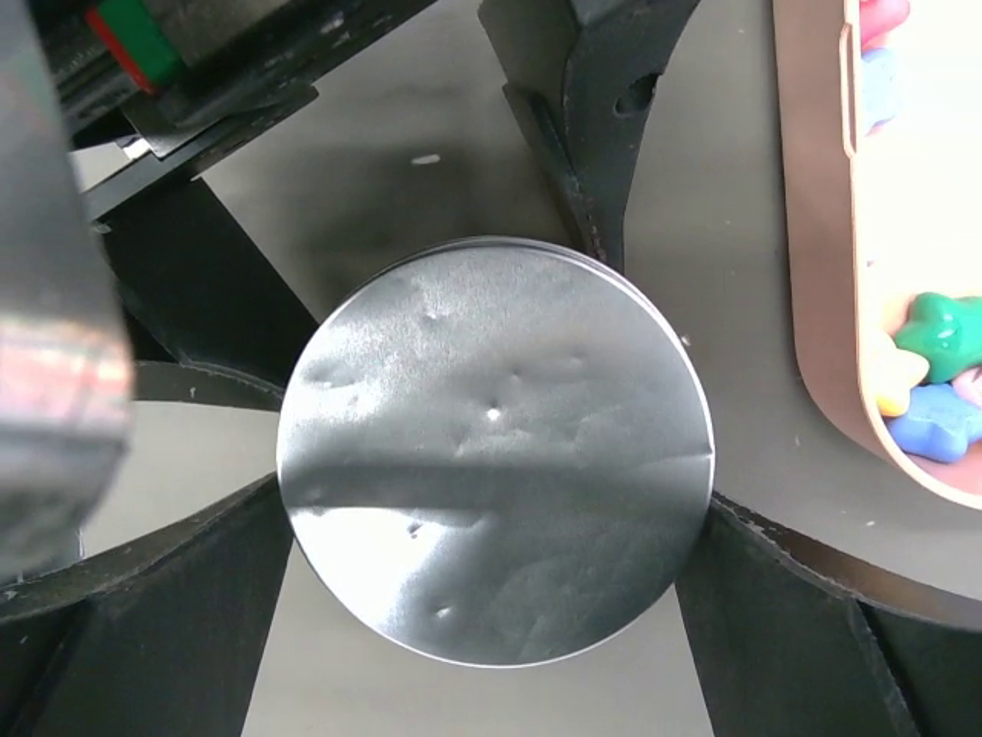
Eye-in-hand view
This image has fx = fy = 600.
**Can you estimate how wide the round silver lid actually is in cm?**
Around 8.0 centimetres

